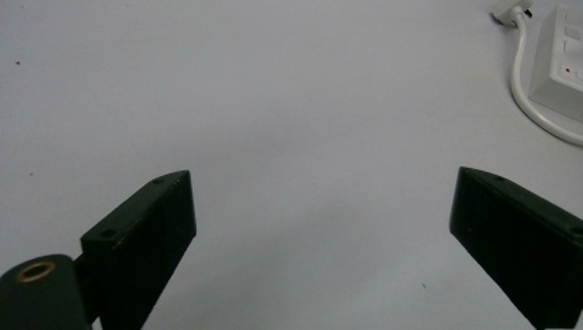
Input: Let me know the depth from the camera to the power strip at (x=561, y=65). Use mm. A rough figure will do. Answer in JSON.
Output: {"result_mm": 261}
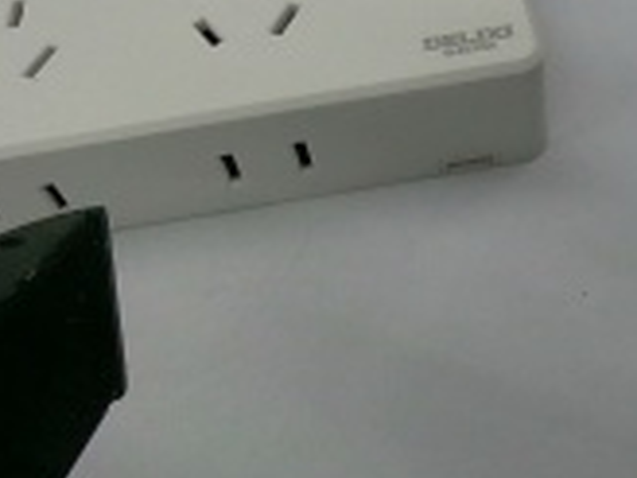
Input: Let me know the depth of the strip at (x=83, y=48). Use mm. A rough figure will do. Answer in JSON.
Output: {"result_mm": 154}
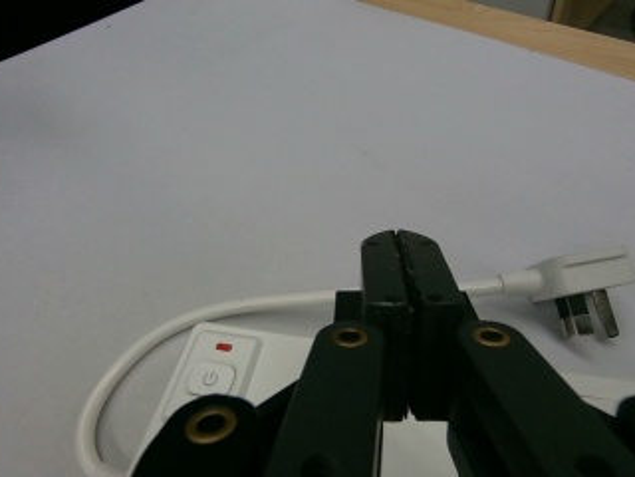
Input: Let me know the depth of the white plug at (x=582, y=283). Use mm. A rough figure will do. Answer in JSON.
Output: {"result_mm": 163}
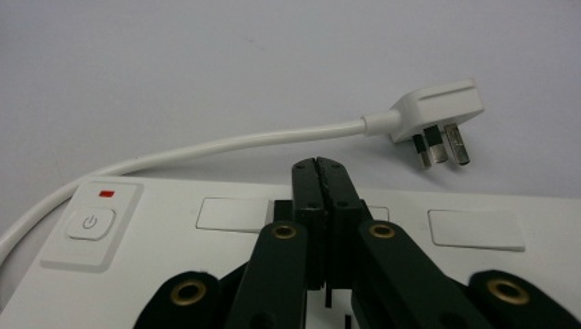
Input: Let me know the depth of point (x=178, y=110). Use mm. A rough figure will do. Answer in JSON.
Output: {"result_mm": 191}
